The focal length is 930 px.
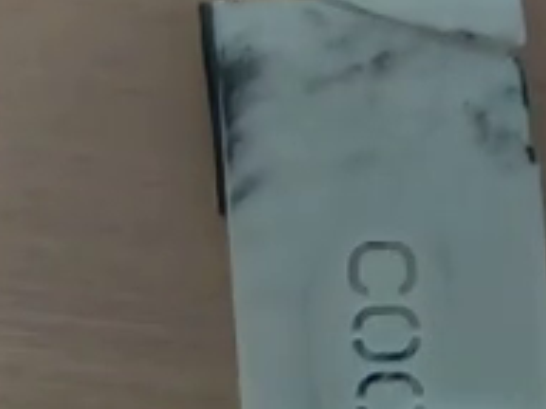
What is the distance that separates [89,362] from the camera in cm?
15.7

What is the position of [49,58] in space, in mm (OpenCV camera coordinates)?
(-38, -25, 157)

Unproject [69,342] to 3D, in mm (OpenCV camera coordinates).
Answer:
(-34, 22, 157)

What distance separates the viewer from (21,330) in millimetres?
157

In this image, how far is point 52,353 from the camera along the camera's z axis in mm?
157

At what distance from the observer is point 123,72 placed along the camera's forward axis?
156mm

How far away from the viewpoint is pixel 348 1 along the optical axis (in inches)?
5.45

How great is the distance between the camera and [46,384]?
157mm

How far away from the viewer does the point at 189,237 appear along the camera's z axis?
15.5 centimetres

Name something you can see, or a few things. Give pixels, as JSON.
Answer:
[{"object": "blade", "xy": [376, 259]}]

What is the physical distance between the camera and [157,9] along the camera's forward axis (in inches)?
6.15
